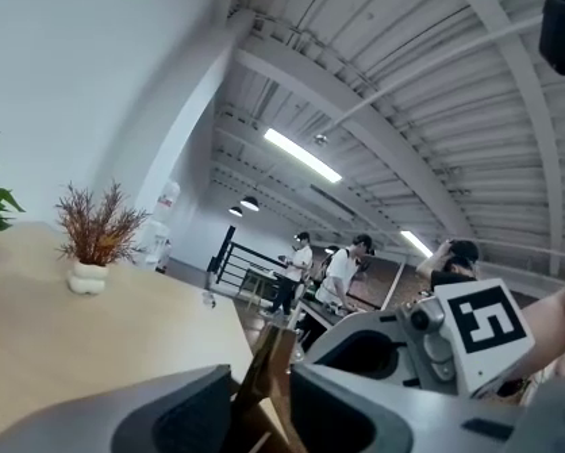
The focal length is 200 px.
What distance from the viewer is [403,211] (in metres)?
3.867

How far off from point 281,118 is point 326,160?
1078 mm

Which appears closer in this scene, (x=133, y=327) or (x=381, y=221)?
(x=133, y=327)

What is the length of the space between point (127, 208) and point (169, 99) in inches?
31.94

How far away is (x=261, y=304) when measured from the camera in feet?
11.038

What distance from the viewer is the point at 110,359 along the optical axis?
0.770 ft

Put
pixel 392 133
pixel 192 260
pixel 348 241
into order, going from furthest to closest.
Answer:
pixel 348 241, pixel 192 260, pixel 392 133

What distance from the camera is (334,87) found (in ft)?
6.219

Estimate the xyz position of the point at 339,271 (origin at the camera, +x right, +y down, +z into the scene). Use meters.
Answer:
(0.620, 0.463, 2.127)

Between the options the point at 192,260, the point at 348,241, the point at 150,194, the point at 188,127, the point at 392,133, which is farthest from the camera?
the point at 348,241

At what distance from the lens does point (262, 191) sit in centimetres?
471.4

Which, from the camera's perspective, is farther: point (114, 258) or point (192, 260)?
point (192, 260)

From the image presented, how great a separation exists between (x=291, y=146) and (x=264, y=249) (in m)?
2.629

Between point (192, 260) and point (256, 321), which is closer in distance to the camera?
point (256, 321)

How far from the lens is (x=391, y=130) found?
216.2 centimetres

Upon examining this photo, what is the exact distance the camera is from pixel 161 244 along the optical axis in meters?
1.945

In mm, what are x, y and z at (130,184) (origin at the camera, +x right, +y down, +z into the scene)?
(-980, -313, 1152)

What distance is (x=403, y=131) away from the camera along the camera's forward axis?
2.187 meters

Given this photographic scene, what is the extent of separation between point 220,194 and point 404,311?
4.654 metres

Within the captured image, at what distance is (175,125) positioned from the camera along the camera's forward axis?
1.298 metres

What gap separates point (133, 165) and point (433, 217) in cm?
435.7

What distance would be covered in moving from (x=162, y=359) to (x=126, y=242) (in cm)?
30.1

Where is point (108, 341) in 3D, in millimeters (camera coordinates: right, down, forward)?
(-335, 210, 273)
